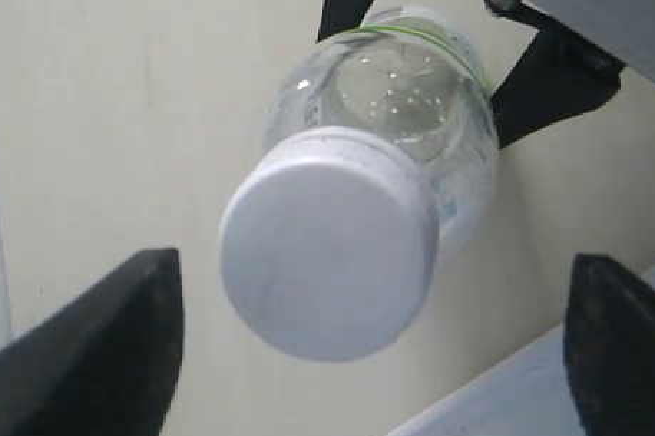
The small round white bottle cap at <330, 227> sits 0.12 meters from the camera.
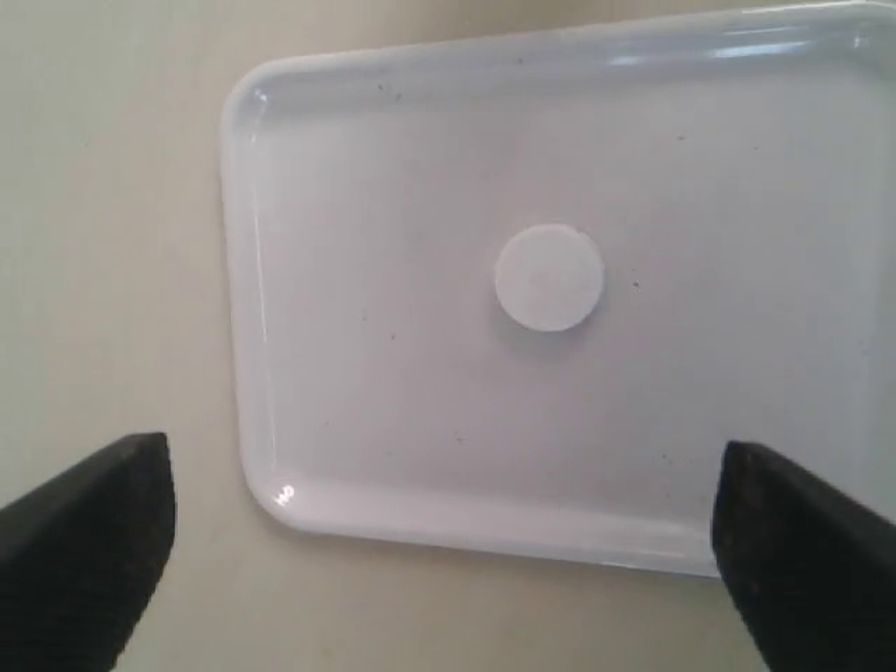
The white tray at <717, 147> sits 0.24 meters from the camera.
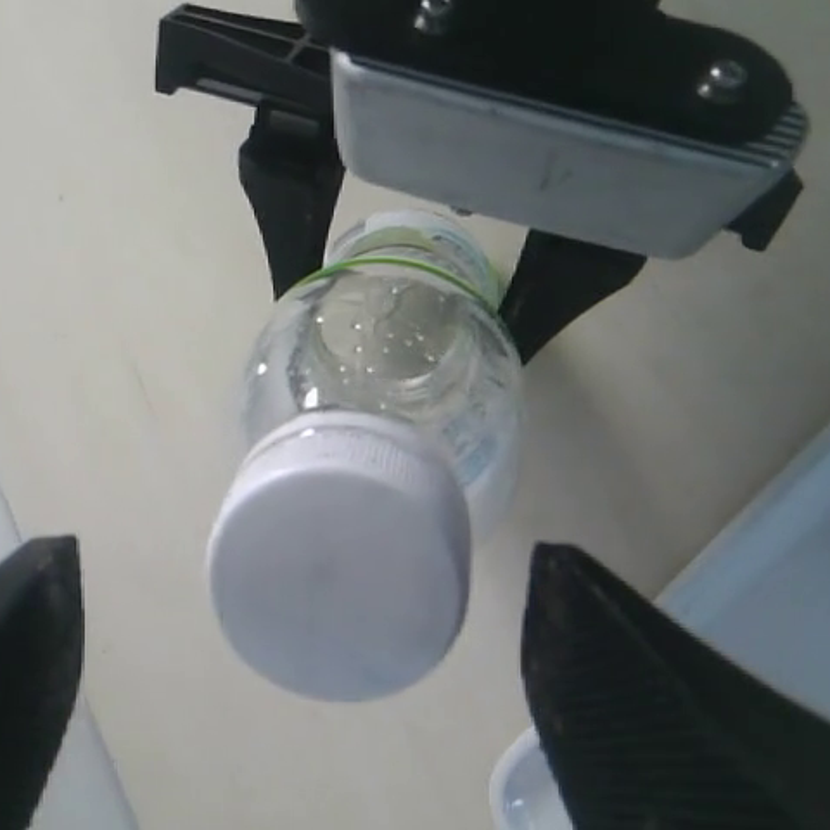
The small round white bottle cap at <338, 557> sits 0.11 meters from the camera.
